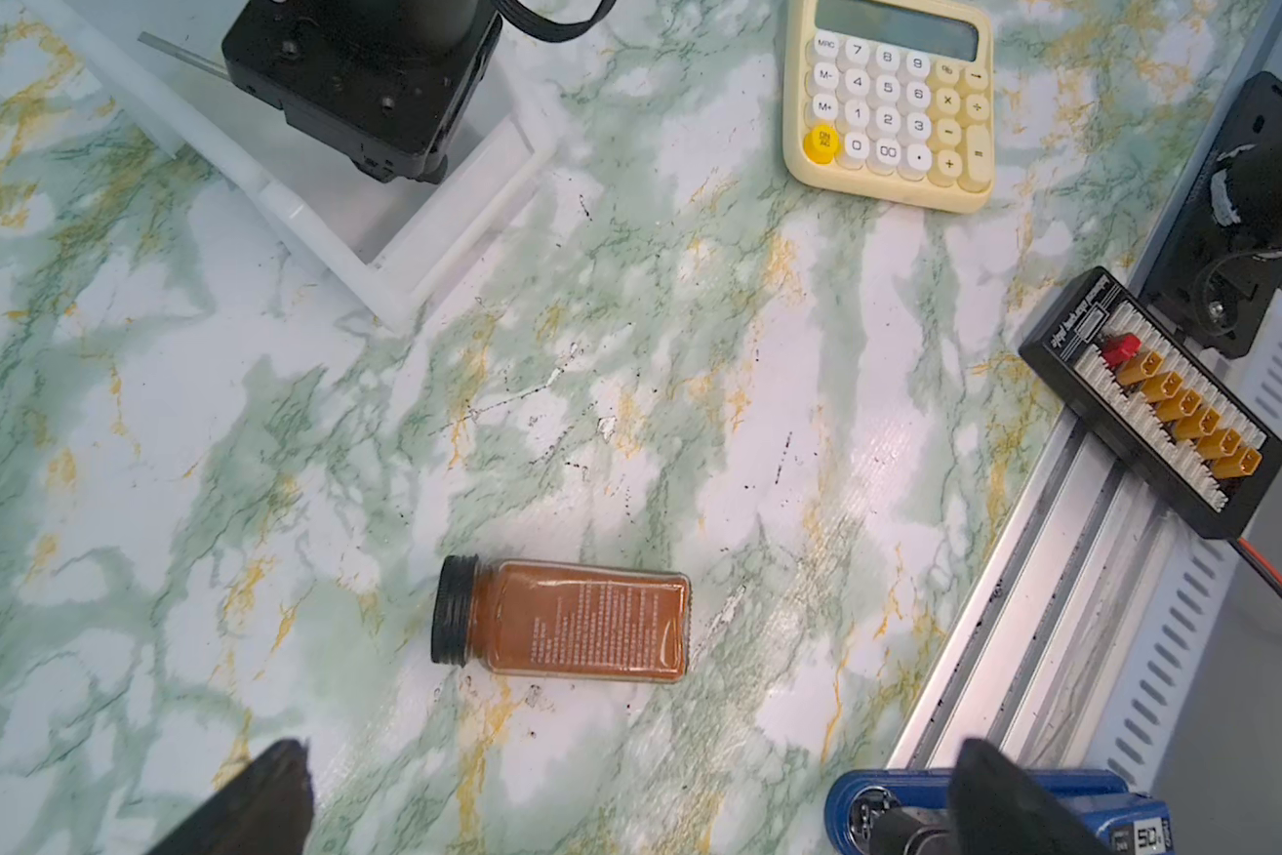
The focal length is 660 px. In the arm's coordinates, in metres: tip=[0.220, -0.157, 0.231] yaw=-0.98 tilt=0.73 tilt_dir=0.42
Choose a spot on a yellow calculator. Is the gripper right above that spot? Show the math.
Yellow calculator: at (888, 107)
Where the gripper would land: (546, 650)
Offset right in the image ≈ 0.184 m
Offset up in the image ≈ 0.262 m
Image right, in the arm's axes = (cos(yaw), sin(yaw)) = (cos(-0.98), sin(-0.98)) = (0.557, -0.830)
Image up, in the arm's axes = (-sin(yaw), cos(yaw)) = (0.830, 0.557)
Move = offset right × image right + offset up × image up = 0.184 × (0.557, -0.830) + 0.262 × (0.830, 0.557) = (0.320, -0.007) m
New position = tip + move = (0.220, -0.157) + (0.320, -0.007) = (0.540, -0.164) m
Length of the move = √(0.320² + (-0.007)²) = 0.320 m
Lined up (within 0.02 m)? 0.320 ≥ 0.02, so no
